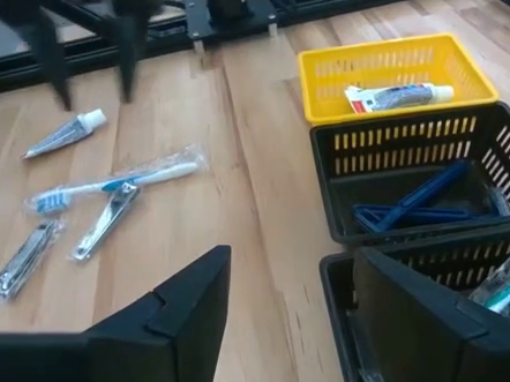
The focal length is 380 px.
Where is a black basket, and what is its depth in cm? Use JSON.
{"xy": [381, 155], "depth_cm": 31.9}
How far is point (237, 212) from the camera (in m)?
0.33
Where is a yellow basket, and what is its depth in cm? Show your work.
Location: (427, 59)
Edge pixels: (303, 89), (477, 67)
Apparent size = sqrt((477 - 303)**2 + (89 - 67)**2) = 175 px
Real size ~ 15.7 cm
Depth = focal length * real size / apparent size = 380 * 15.7 / 175 = 34.1 cm
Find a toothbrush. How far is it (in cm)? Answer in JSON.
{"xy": [51, 201], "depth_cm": 35.3}
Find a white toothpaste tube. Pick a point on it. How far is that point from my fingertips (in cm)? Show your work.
Where the fingertips would meet: pixel (300, 260), depth ~ 10.9 cm
White toothpaste tube: pixel (79, 128), depth ~ 41.5 cm
Ahead = object depth - fingertip depth = 41.5 - 10.9 = 30.6 cm
Right of the fingertips ~ -21.6 cm
Down from the fingertips ~ -9.4 cm
Distance = sqrt(ahead**2 + right**2 + down**2) = sqrt(30.6**2 + (-21.6)**2 + (-9.4)**2) = 38.6 cm
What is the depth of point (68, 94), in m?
0.25
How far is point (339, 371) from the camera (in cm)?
23.1
